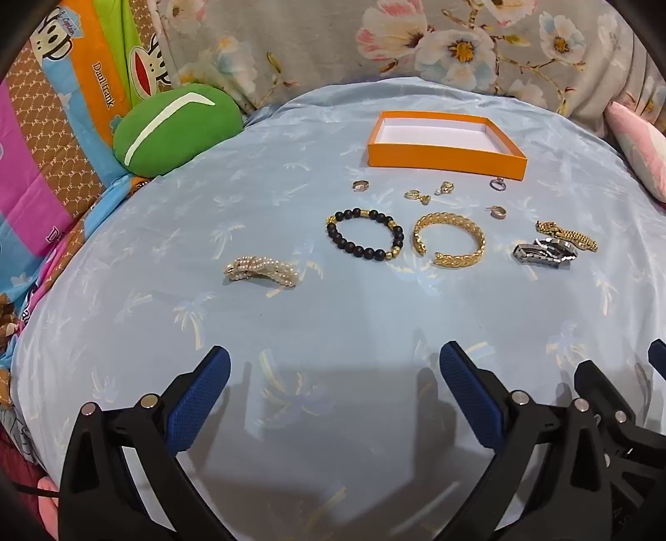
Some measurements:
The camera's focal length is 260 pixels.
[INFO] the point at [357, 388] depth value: 4.8 inches
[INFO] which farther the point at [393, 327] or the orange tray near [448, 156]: The orange tray near [448, 156]
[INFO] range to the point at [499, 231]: 7.4 inches
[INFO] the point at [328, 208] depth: 9.6 inches
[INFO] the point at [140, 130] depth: 16.5 inches
